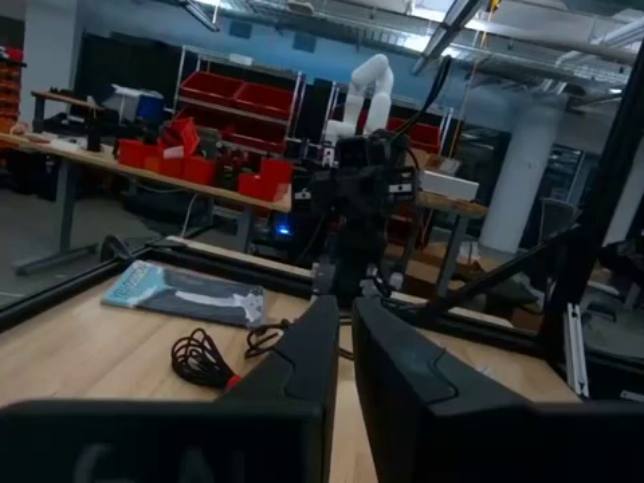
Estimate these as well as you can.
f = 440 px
does the camera sit more than 0.5 m from the point at (405, 317)
Write 1 for yes and 0 for no.
=> 1
Camera distance of the point at (417, 238)?
=> 3.52 m
In this photo, does the point at (572, 158) lie less than 10 m from the point the shot was taken from? Write 1 for yes and 0 for no.
=> 1
which is deeper the point at (16, 91) or the point at (55, 125)
=> the point at (16, 91)
I'm trying to figure out if the point at (428, 238) or the point at (510, 79) is closer to the camera. Which?
=> the point at (428, 238)
